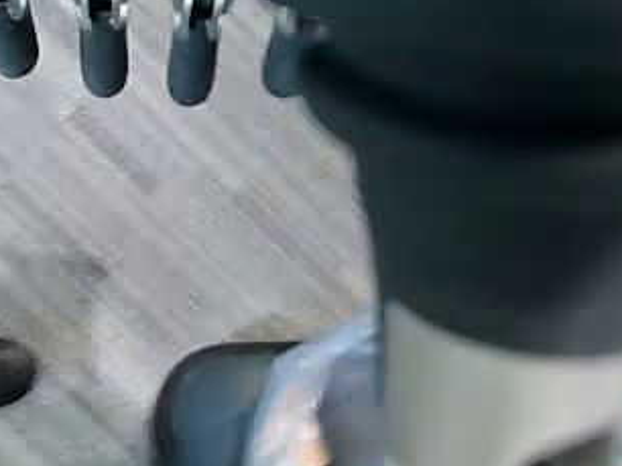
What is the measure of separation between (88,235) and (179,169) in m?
0.11

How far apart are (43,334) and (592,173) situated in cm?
56.8

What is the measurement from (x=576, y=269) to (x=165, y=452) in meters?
0.57

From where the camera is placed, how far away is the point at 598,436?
8.8 centimetres

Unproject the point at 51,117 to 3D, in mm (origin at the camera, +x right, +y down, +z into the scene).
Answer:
(-244, -109, 565)

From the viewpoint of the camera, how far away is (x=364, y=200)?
0.08 meters

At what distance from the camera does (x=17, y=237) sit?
54.6 centimetres

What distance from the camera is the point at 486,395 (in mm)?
82

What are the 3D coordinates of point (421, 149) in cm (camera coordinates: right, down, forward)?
(1.0, -0.8, 6.3)

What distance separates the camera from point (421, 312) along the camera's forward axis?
7.7 centimetres

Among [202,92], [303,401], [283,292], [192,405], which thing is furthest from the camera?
[283,292]

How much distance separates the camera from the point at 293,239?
67.1 cm

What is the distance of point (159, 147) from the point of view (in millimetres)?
610

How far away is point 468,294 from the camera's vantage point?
2.85 inches

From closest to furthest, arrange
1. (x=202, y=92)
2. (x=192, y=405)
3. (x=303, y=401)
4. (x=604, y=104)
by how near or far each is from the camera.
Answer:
(x=604, y=104) → (x=202, y=92) → (x=303, y=401) → (x=192, y=405)

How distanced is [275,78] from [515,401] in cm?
8.3

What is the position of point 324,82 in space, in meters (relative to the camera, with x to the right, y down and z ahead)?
(0.001, -0.016, 0.067)

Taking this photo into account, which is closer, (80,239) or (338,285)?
(80,239)

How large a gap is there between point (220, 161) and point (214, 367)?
20.5cm

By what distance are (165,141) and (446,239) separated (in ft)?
1.89

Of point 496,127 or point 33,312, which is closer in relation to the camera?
point 496,127

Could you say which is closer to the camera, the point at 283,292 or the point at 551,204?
the point at 551,204

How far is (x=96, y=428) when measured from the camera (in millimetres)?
570
